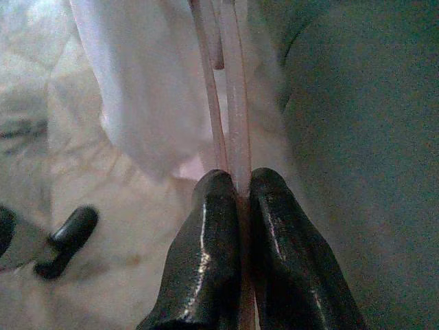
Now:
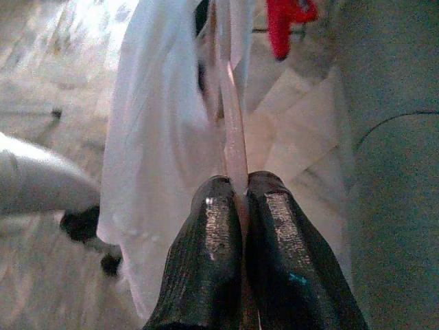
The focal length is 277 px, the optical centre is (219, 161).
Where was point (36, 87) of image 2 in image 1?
out of view
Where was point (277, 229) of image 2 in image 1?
on the gripper
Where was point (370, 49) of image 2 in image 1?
out of view
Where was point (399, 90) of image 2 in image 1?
out of view
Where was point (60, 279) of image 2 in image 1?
out of view
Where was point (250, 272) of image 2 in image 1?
on the gripper
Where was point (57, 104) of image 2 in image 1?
out of view
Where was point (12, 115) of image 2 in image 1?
out of view
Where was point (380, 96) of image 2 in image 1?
out of view
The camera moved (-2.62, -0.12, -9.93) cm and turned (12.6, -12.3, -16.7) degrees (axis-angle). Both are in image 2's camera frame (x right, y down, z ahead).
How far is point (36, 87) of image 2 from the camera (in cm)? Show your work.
In image 1: out of view, so can't triangulate
Estimated depth ≈ 114.5 cm
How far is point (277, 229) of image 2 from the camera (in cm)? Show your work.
In image 1: it moves with the camera, so can't triangulate
Estimated depth ≈ 6.2 cm
